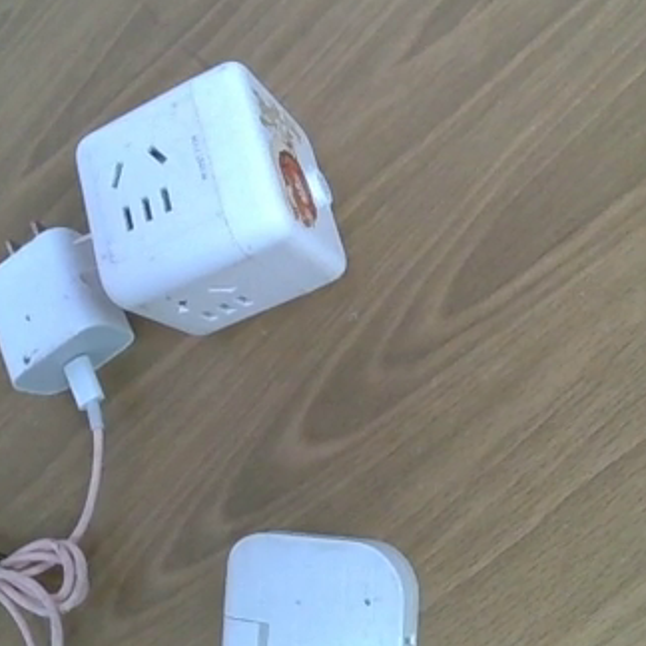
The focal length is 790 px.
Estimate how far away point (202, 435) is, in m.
0.261
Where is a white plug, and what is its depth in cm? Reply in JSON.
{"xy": [206, 186], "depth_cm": 20.9}
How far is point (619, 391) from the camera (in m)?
0.213
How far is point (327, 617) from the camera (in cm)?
21.6
